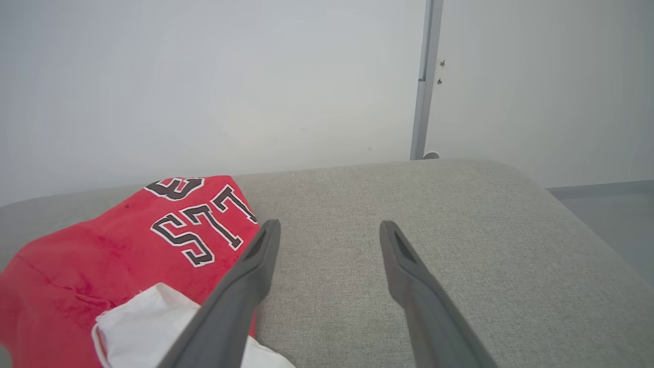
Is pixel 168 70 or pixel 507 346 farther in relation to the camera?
pixel 168 70

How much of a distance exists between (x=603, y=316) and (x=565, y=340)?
0.164 ft

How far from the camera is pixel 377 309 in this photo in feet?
0.753

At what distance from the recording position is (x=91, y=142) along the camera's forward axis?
564 mm

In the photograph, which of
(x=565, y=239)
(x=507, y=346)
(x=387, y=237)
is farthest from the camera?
(x=565, y=239)

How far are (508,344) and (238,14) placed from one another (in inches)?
23.36

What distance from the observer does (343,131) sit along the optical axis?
582 millimetres

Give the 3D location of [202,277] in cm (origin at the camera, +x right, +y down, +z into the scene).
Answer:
(-11.4, 8.6, 23.3)

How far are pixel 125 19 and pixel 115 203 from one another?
33.5 cm

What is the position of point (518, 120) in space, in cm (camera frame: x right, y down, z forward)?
(51.0, -16.9, 66.2)

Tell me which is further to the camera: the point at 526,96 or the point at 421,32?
the point at 526,96

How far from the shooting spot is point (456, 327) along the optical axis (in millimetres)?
61

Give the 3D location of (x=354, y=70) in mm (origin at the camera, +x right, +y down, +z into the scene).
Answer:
(57, -232, 517)

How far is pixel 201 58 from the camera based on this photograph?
0.489m

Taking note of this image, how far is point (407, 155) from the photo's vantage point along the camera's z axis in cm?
62.0

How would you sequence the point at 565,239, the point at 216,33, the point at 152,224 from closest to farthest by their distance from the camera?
the point at 152,224 → the point at 565,239 → the point at 216,33

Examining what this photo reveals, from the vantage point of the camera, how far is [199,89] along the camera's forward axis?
520 mm

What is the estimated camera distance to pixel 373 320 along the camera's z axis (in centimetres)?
22.2

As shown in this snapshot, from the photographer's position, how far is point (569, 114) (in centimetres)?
66.0

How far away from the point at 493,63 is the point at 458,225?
48.9 centimetres

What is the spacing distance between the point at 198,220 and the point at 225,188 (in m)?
0.047

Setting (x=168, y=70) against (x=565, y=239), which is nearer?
(x=565, y=239)

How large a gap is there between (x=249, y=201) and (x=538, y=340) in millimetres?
355
